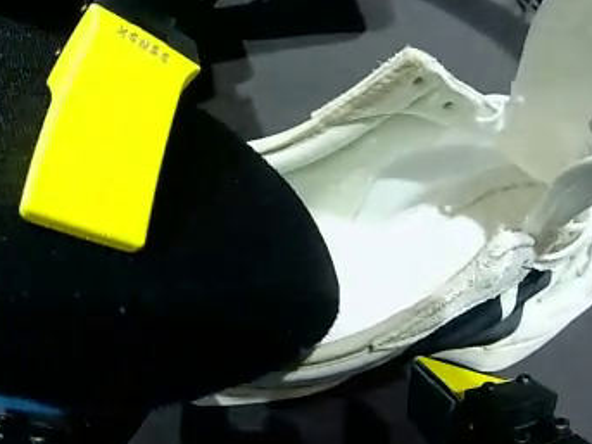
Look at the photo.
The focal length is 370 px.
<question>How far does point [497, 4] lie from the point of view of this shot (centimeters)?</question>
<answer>36.0 centimeters</answer>
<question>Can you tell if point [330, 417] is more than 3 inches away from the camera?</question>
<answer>yes</answer>
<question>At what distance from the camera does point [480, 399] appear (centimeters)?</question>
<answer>6.8 centimeters</answer>
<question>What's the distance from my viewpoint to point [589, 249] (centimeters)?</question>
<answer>13.3 centimeters</answer>
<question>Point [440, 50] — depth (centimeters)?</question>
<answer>29.5 centimeters</answer>
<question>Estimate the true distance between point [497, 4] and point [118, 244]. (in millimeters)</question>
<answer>512 millimeters</answer>
